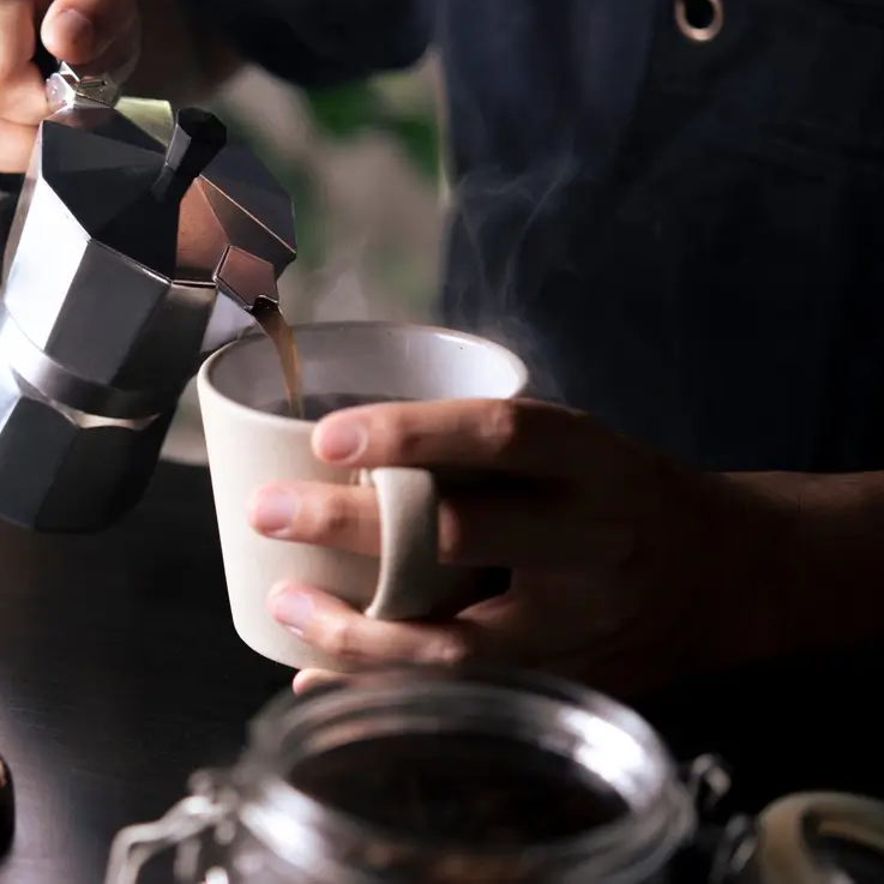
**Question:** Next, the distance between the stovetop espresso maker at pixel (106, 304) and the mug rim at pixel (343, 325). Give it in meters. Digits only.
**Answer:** 0.069

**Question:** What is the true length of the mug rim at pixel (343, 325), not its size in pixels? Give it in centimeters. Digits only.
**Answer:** 8.8

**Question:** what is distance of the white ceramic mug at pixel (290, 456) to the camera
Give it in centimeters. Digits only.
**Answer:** 58.7

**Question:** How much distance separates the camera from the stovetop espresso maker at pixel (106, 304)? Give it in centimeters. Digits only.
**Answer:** 63.4

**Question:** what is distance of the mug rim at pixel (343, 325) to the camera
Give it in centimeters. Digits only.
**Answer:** 65.2

